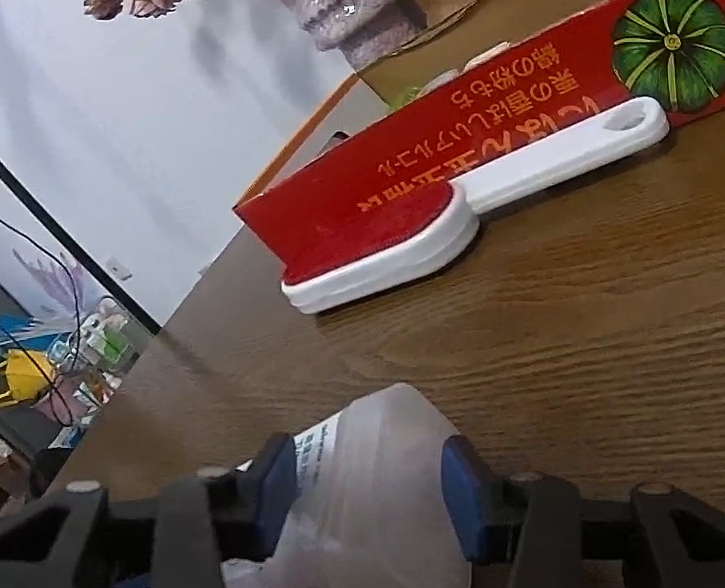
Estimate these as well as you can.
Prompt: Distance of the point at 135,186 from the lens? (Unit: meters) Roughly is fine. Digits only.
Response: 1.38

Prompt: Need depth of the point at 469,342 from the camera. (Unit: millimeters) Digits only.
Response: 239

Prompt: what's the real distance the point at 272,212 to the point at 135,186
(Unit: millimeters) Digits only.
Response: 1138

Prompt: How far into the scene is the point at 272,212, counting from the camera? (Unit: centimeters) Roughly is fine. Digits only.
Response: 38

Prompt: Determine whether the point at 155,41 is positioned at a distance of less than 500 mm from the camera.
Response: no

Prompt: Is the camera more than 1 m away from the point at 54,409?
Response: yes

